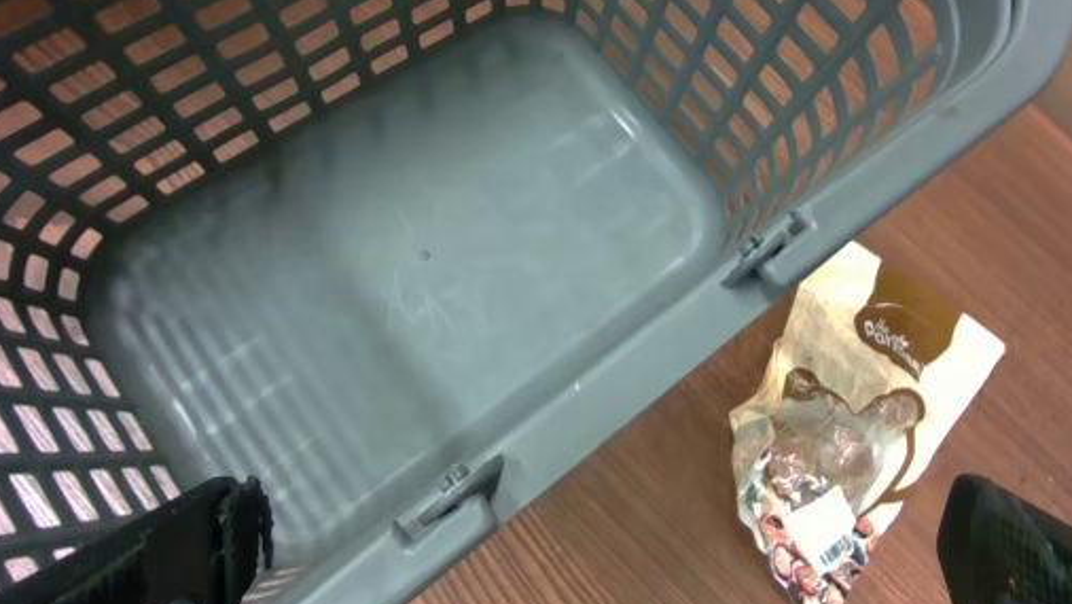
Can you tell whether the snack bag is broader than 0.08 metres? Yes
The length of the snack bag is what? 0.196 metres
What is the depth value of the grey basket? 0.447 metres
